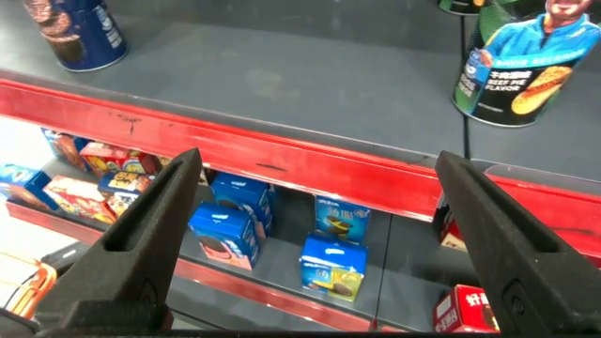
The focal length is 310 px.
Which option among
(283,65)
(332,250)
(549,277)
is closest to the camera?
(549,277)

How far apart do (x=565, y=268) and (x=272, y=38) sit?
31.8 cm

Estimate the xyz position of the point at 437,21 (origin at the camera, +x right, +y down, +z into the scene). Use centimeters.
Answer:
(15.3, -16.4, 33.7)

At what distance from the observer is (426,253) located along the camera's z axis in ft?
1.948

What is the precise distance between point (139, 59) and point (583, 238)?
15.85 inches

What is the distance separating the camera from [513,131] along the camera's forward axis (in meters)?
0.220

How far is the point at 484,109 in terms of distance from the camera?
8.58 inches

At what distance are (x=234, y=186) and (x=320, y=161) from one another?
0.331 metres

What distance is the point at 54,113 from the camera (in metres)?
0.299

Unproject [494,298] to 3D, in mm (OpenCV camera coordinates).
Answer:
(56, 37, 87)

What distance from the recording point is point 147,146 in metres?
0.282

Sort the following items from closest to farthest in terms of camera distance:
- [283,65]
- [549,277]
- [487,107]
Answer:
[549,277] → [487,107] → [283,65]

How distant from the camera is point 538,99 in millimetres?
203

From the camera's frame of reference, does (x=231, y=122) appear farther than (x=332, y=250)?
No

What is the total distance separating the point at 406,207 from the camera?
230 millimetres

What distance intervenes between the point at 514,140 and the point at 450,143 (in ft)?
0.146

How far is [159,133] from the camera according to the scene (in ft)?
0.884

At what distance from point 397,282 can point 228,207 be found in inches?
13.33

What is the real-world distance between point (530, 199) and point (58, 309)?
0.242m

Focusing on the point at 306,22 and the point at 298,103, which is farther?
the point at 306,22

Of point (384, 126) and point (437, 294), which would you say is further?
point (437, 294)

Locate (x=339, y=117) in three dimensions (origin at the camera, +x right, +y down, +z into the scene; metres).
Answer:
(0.032, -0.040, 0.241)

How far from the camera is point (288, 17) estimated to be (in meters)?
0.357
